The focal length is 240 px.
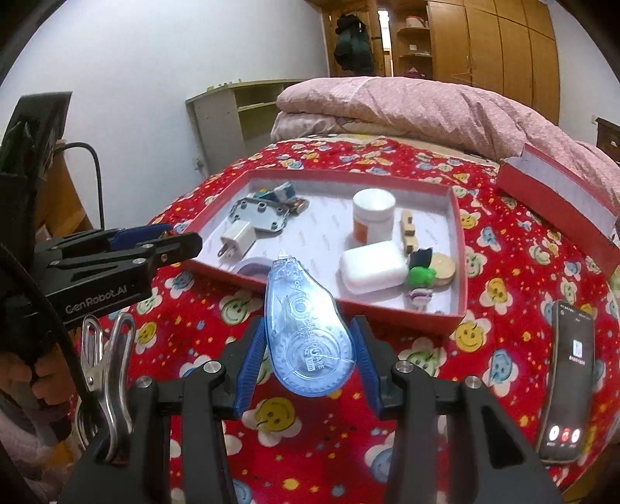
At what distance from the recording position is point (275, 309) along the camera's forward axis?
0.12 metres

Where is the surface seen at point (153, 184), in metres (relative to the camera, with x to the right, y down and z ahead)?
(-0.931, -0.449, 1.149)

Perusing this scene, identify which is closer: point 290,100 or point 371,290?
point 371,290

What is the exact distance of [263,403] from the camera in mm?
145

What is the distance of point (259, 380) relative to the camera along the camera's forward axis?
0.16 metres

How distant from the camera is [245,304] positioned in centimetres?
20.5

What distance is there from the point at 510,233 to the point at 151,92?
162.8 centimetres

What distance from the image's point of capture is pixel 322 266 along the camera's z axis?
222 mm

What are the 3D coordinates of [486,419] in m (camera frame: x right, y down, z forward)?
(0.056, 0.050, 0.047)

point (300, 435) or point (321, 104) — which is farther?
point (321, 104)

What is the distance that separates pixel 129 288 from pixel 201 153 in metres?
1.64

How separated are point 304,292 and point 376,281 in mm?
82

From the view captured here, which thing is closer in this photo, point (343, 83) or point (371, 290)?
point (371, 290)

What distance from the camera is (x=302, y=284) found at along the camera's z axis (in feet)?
0.41

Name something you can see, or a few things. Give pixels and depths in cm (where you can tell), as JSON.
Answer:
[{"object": "clear blue correction tape dispenser", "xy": [308, 330]}, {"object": "tray", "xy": [461, 271], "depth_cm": 16.5}, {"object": "phone", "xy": [568, 392]}]

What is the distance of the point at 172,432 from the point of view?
0.13m

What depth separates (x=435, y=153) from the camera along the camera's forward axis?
1.491 ft

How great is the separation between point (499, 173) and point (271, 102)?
153.7cm
